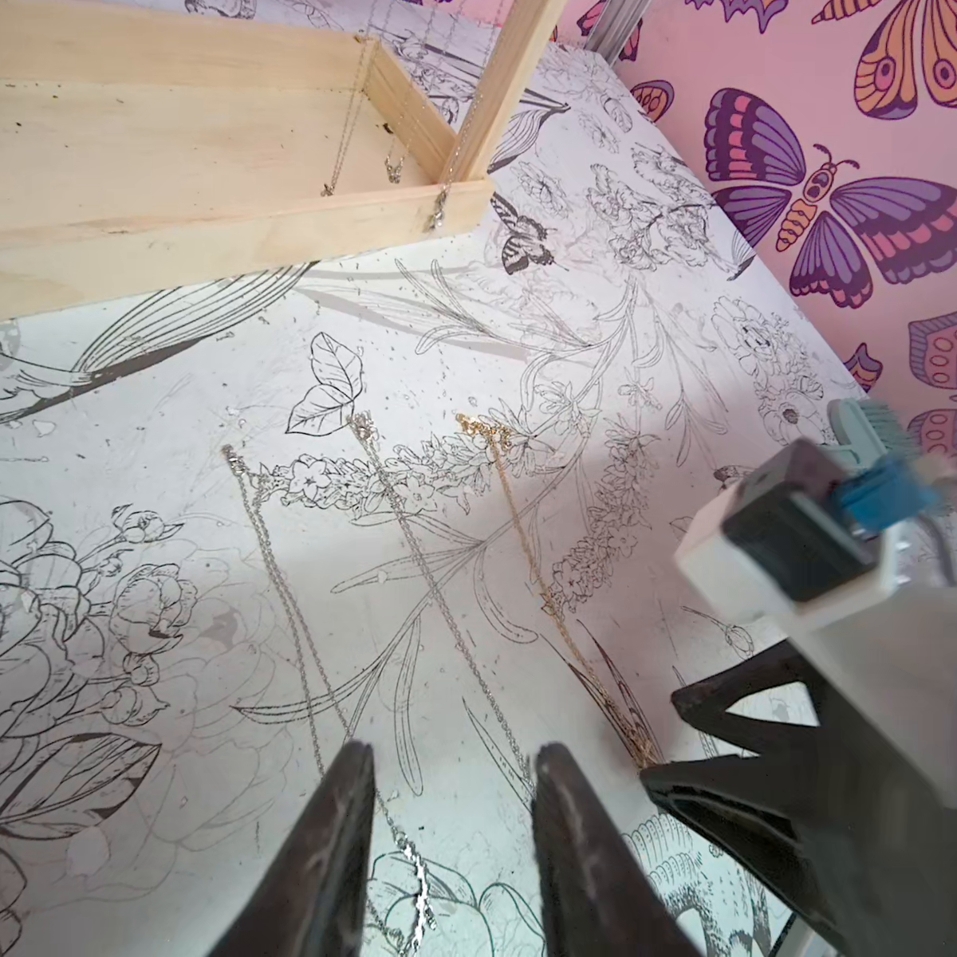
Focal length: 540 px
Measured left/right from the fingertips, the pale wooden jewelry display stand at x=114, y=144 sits 7 inches to the left.
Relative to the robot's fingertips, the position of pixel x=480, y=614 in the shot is higher.
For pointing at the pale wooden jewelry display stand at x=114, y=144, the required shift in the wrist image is up.
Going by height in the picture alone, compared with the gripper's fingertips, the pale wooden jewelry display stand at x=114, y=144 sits higher.
